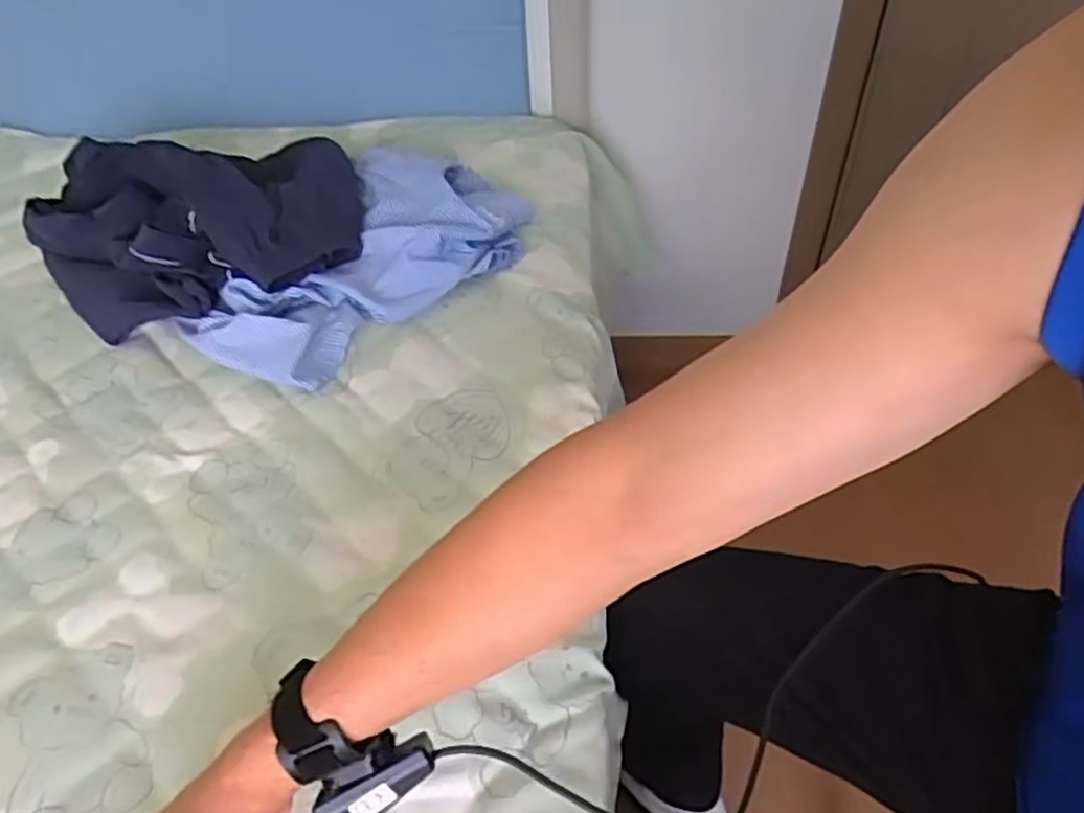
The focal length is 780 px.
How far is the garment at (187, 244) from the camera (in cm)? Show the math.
Endpoints: (44, 262), (351, 159)
Physical size ≈ 36.6 cm
Apparent size = √((351 - 44)² + (262 - 159)²) = 324 px
Distance = focal length × physical size / apparent size = 780 × 36.6 / 324 = 88.1 cm
